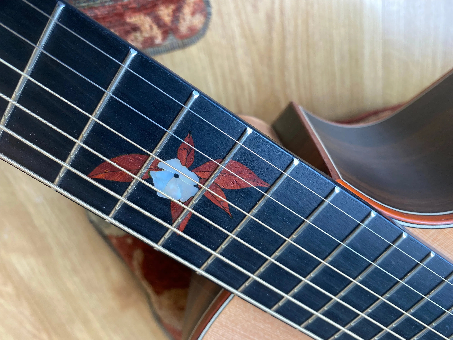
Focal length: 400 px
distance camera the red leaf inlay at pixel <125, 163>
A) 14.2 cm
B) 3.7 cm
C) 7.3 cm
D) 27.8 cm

A

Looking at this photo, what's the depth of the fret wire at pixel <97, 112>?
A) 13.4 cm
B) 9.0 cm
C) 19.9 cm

A

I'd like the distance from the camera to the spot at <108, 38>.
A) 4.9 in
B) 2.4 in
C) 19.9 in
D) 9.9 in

A

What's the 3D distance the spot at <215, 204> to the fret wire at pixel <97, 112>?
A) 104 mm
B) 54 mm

B

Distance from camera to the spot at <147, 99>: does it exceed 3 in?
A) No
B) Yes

B

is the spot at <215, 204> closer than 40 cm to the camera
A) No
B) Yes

B

